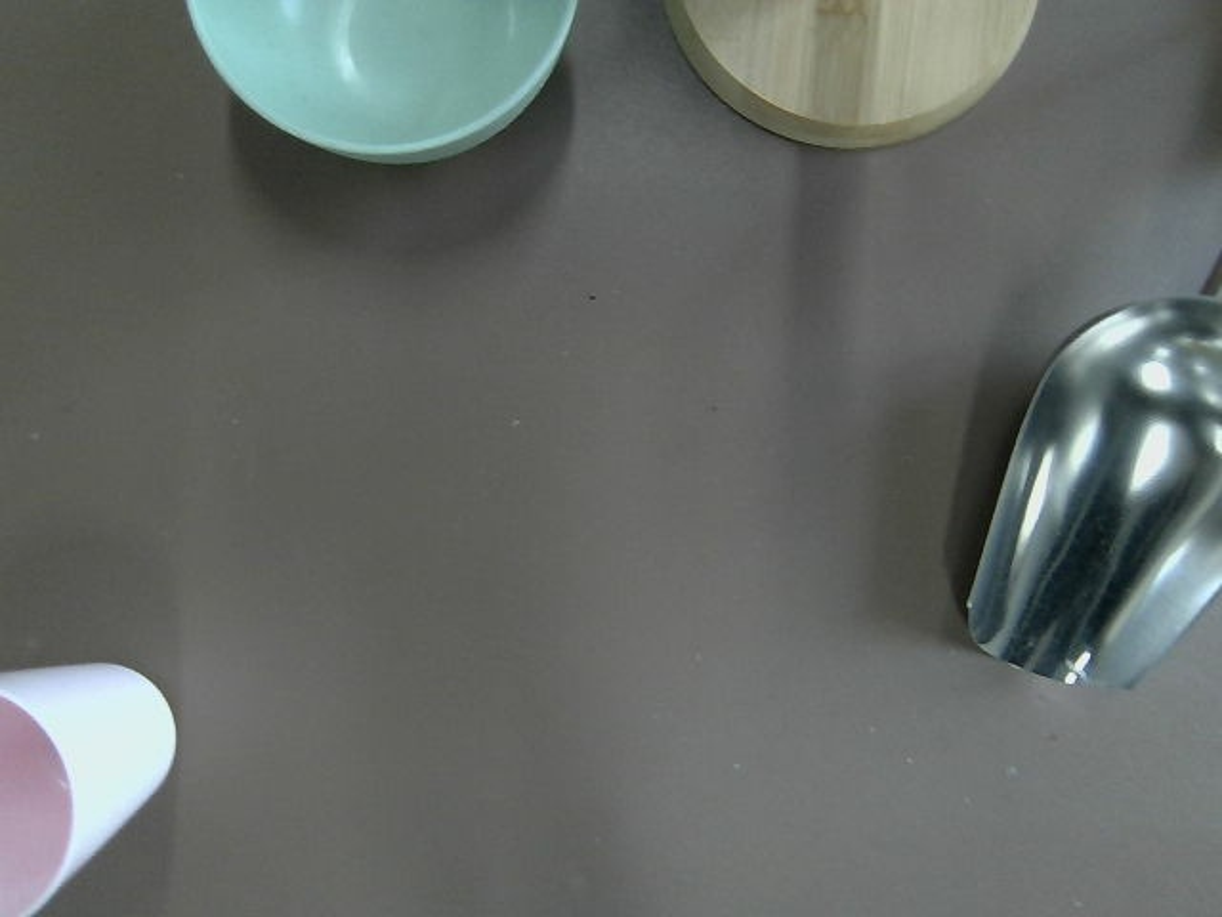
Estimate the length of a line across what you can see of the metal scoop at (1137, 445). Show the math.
True span ~ 14.5 cm
Opposite edges: (1067, 683), (1182, 298)
Span in pixels = sqrt((1182 - 1067)**2 + (683 - 298)**2) = 402 px
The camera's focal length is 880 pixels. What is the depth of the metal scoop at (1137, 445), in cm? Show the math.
Distance from the camera = focal length * true span / span in pixels = 880 * 14.5 / 402 = 31.7 cm
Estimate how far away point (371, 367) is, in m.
0.348
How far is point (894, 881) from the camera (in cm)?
34.4
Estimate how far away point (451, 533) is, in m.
0.347
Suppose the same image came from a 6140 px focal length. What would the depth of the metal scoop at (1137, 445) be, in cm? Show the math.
Distance from the camera = focal length * true span / span in pixels = 6140 * 14.5 / 402 = 221.5 cm
